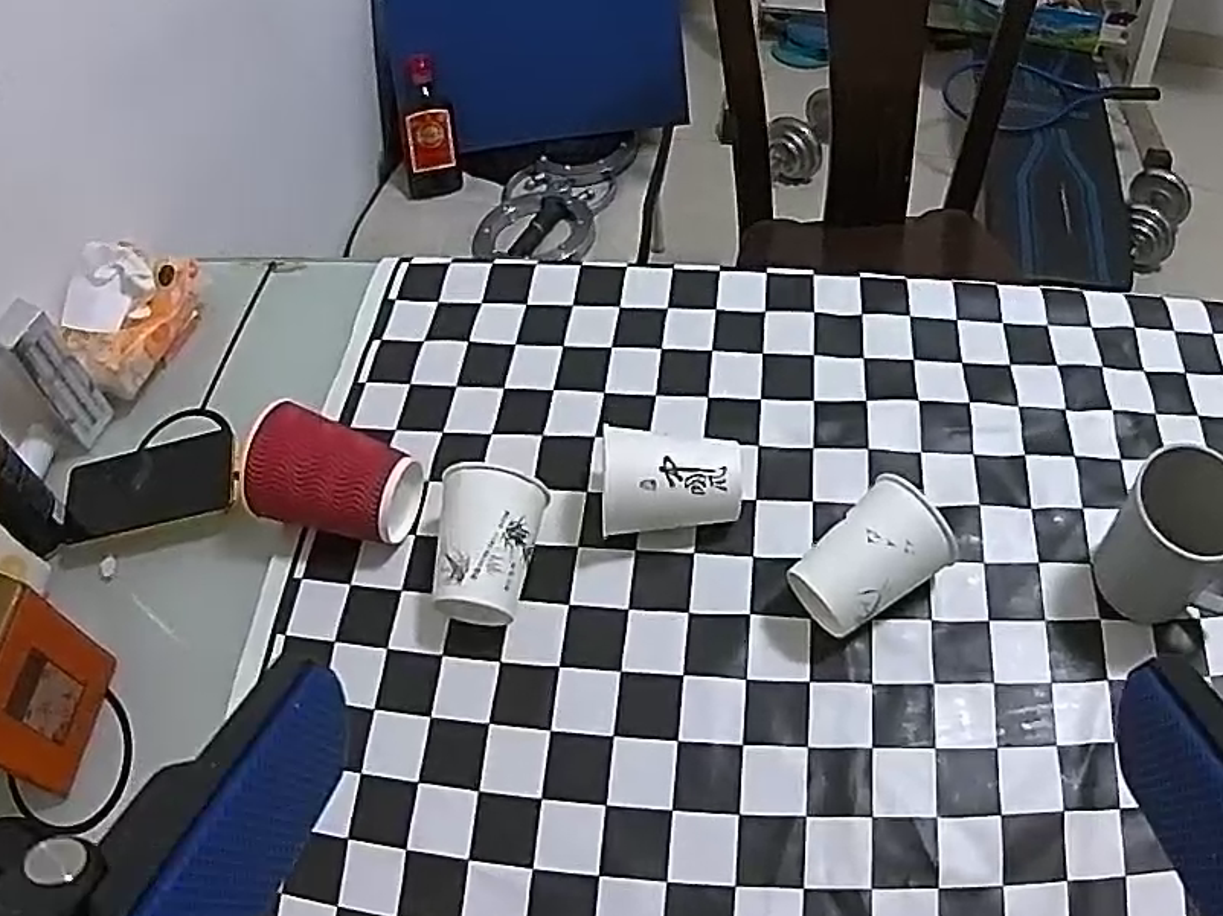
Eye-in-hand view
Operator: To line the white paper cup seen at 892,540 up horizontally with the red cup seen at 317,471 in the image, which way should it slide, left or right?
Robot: left
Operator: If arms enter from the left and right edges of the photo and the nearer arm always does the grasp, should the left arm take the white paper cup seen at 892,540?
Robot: no
